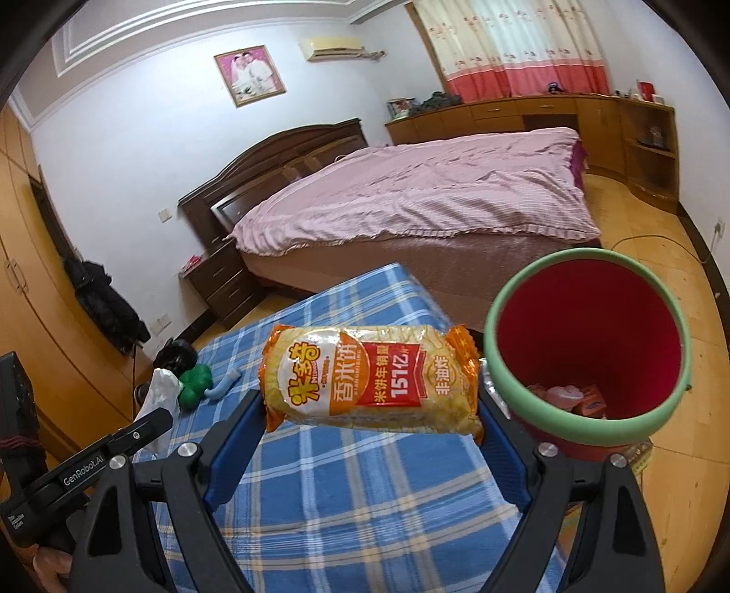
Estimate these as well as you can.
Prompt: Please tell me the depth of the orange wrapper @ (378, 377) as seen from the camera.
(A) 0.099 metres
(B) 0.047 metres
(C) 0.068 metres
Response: A

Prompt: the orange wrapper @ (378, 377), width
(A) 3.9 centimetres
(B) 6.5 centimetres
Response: A

